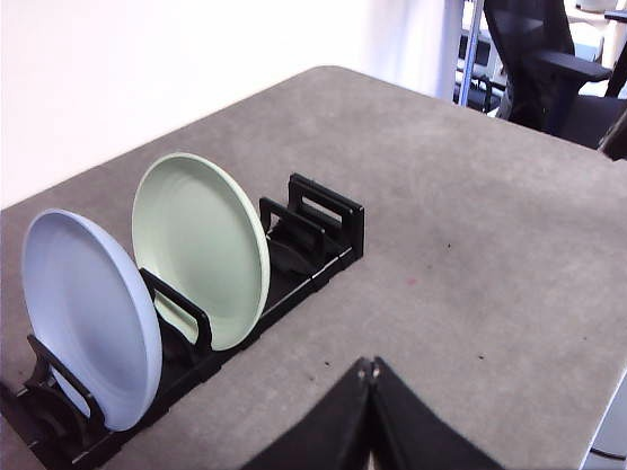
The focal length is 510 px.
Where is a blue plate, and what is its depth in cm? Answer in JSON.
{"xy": [88, 316], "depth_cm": 48.3}
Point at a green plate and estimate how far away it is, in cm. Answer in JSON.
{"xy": [203, 248], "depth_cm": 53.5}
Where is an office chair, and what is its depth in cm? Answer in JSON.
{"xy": [553, 68], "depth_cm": 133.6}
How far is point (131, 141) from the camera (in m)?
0.826
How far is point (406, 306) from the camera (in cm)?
59.9
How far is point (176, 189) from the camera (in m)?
0.526
